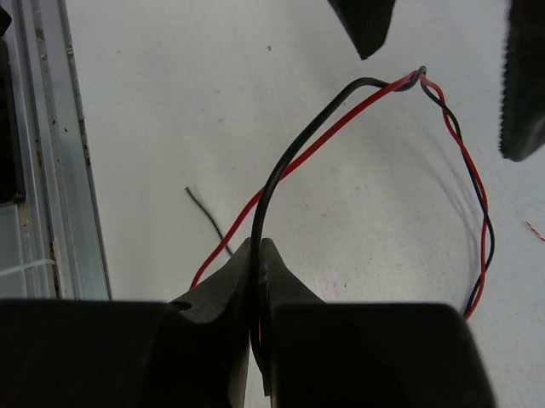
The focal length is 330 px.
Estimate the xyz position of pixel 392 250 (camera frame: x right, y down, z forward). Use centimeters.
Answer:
(11.1, 3.9, 31.1)

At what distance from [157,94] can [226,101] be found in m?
0.07

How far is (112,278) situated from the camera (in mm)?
294

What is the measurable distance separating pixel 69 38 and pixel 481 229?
47.9cm

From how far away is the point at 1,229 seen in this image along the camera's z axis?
11.96 inches

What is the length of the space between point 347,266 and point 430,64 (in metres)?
0.25

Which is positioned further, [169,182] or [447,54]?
[447,54]

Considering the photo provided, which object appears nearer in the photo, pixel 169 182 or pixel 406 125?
pixel 169 182

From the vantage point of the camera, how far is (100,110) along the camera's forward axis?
1.116 ft

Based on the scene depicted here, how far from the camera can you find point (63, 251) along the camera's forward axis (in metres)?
0.30

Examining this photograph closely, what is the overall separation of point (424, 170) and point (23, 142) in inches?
15.82

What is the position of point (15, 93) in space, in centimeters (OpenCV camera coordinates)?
(-26.6, -12.0, 34.1)

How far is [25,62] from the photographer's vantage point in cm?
35.3

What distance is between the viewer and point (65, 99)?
1.129 feet

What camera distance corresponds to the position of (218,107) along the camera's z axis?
1.135 ft

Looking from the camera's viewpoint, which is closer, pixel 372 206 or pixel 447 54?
pixel 372 206

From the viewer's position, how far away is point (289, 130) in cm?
34.2

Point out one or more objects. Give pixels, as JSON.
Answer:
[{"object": "black cable", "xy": [272, 174]}]
